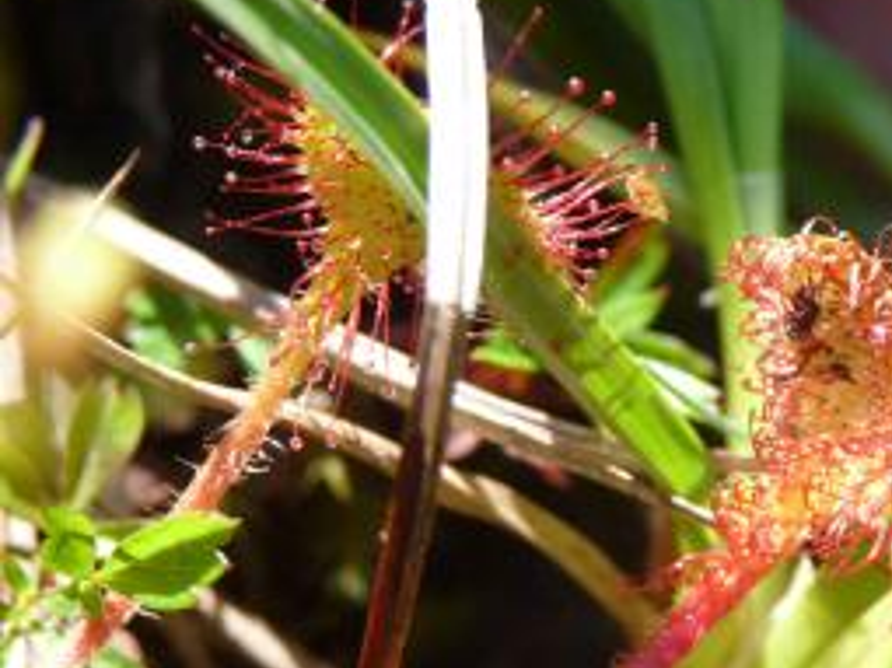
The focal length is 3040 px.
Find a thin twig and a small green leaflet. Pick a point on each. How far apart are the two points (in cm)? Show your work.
Thin twig: pixel (449, 487), depth ≈ 11.0 cm
Small green leaflet: pixel (169, 561), depth ≈ 9.7 cm
Gap across the image ≈ 0.8 cm
Depth gap = 11.0 − 9.7 = 1.3 cm
Straight-line distance = √(gap across the image² + depth gap²) = √(0.8² + 1.3²) = 1.5 cm
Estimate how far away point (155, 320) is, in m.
0.112
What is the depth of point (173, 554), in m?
0.097
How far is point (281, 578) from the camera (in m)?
0.121
